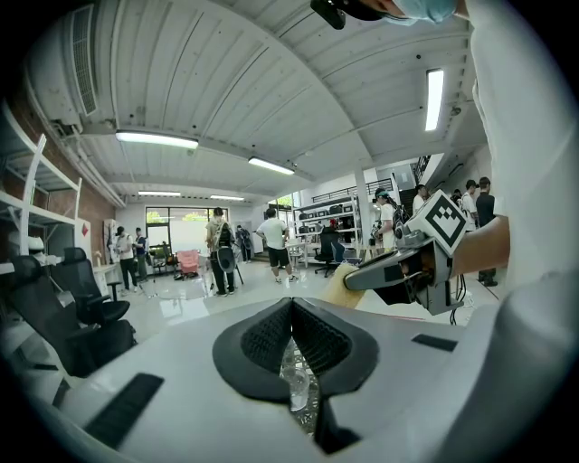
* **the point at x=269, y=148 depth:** 259 cm
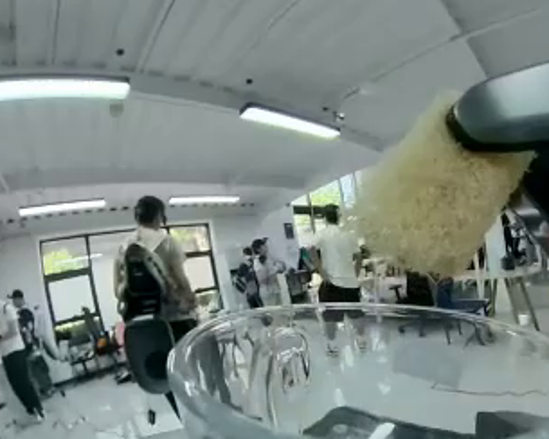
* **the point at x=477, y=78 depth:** 242 cm
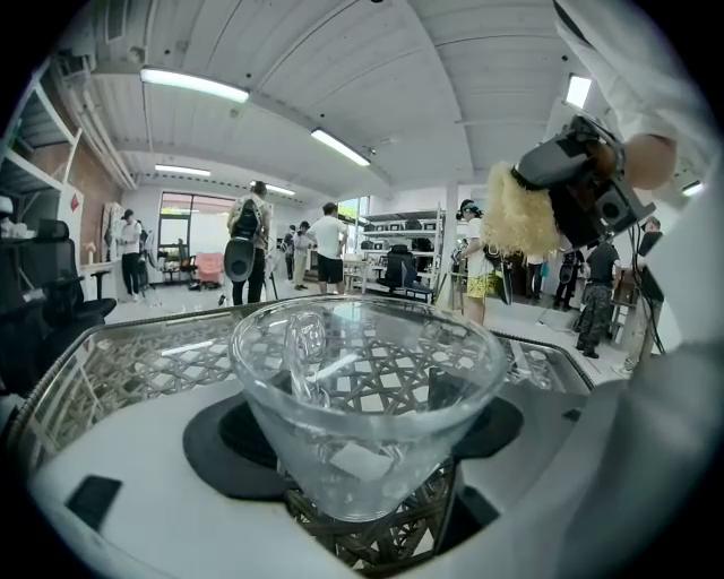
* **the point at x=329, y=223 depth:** 242 cm
